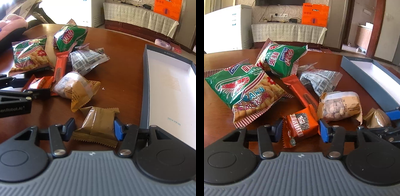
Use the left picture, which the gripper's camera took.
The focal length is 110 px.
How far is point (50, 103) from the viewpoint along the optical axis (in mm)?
191

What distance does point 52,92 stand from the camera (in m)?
0.20

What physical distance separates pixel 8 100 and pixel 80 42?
231 millimetres

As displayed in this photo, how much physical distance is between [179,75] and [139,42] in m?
0.20

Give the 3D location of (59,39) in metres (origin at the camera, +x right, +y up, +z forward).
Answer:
(-0.099, 0.149, 0.247)

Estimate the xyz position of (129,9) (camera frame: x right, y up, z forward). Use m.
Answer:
(0.504, 1.347, 1.271)

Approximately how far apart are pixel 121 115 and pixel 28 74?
9.49 inches

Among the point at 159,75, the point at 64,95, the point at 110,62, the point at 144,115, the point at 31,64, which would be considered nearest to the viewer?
the point at 144,115

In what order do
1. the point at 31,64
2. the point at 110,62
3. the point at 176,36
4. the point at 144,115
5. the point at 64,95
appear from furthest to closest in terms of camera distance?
the point at 176,36 → the point at 110,62 → the point at 31,64 → the point at 64,95 → the point at 144,115

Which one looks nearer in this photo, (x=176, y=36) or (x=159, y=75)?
(x=159, y=75)

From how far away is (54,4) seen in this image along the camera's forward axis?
1.44 metres

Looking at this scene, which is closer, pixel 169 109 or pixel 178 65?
pixel 169 109

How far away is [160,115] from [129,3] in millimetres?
2250

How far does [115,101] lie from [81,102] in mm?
63

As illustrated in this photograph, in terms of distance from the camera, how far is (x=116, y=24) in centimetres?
158.9

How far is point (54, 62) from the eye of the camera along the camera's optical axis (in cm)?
27.6

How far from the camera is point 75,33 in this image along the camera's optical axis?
243 millimetres

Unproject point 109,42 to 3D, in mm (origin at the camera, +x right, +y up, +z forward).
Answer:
(43, 196, 358)

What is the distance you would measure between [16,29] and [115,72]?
53.8 centimetres

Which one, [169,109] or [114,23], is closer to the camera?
[169,109]

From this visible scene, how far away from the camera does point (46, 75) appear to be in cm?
24.3

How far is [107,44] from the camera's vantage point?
34.5 cm

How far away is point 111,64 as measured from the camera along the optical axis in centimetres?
27.3
